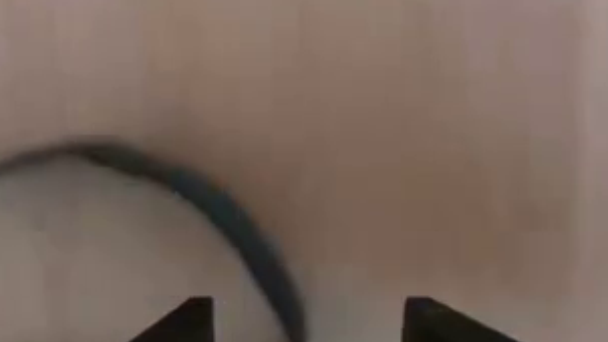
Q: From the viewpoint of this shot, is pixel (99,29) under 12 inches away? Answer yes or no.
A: Yes
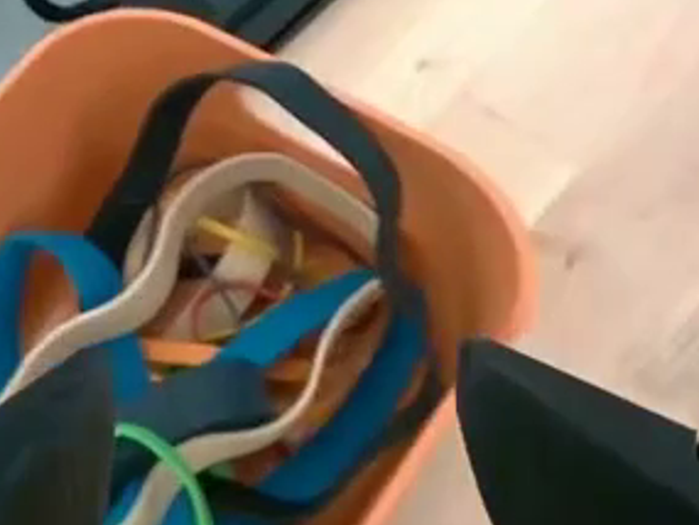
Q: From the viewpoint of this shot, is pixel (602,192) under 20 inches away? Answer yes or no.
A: Yes
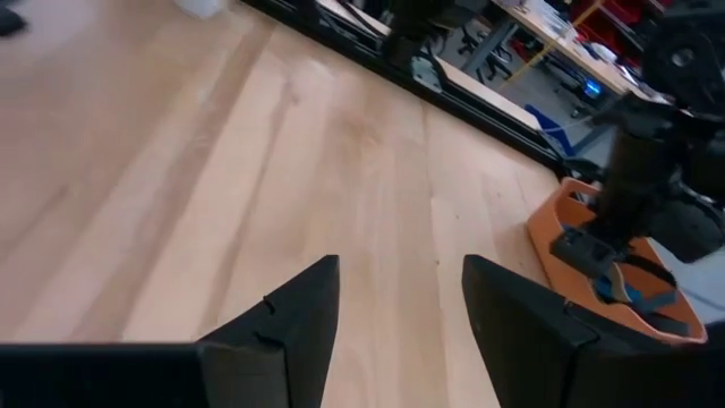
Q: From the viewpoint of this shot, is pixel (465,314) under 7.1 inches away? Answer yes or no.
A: No
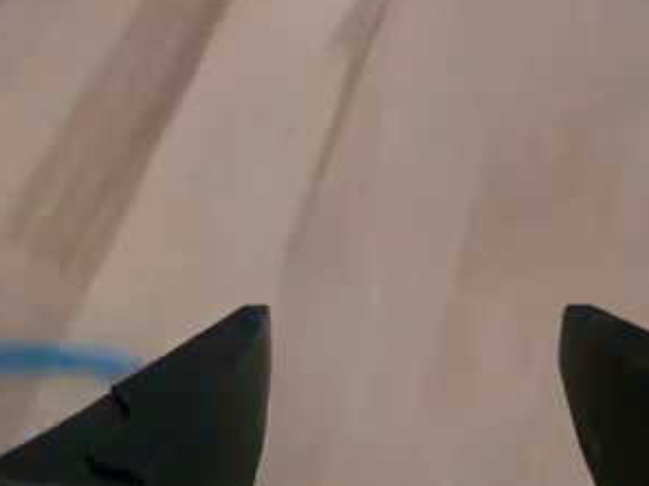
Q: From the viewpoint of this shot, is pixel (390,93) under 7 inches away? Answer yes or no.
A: No
